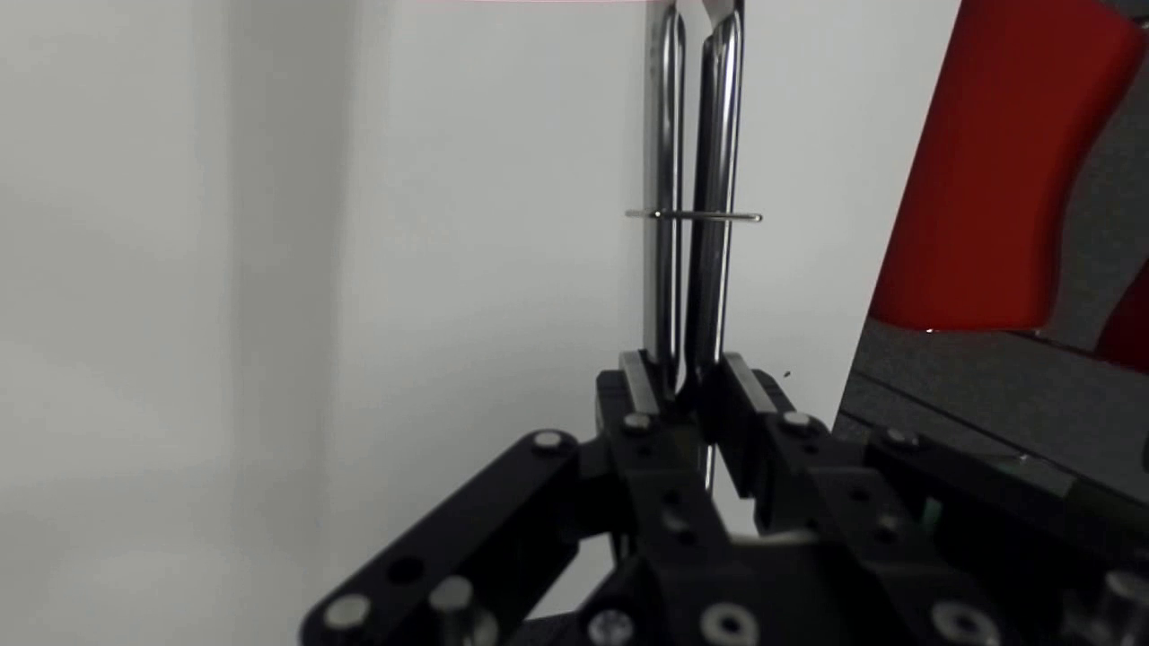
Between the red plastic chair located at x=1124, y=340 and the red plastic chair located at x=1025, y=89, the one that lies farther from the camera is the red plastic chair located at x=1124, y=340.
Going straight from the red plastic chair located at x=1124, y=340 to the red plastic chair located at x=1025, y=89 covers 42.1 centimetres.
